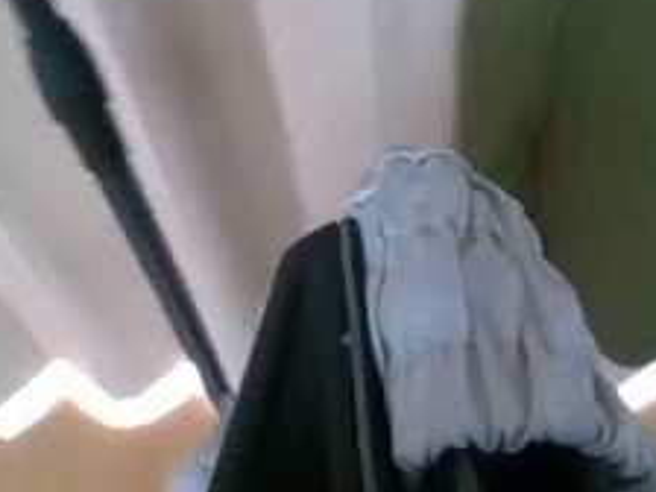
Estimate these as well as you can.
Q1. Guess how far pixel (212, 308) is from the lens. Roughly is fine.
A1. 101 centimeters

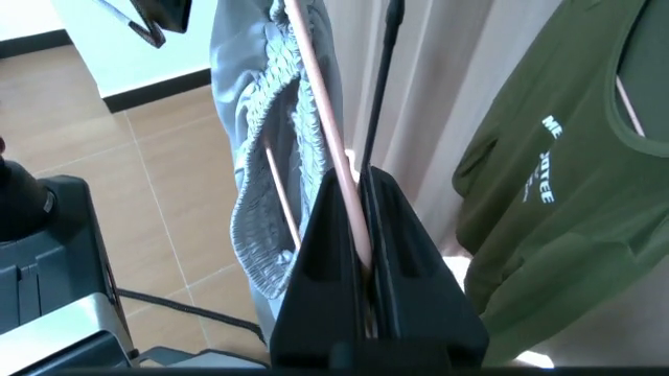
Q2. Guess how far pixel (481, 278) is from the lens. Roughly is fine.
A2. 48 centimeters

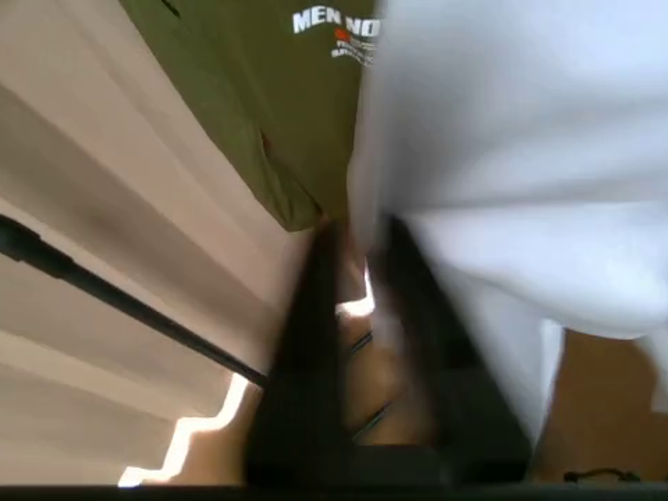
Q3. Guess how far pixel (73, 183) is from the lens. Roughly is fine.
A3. 61 centimeters

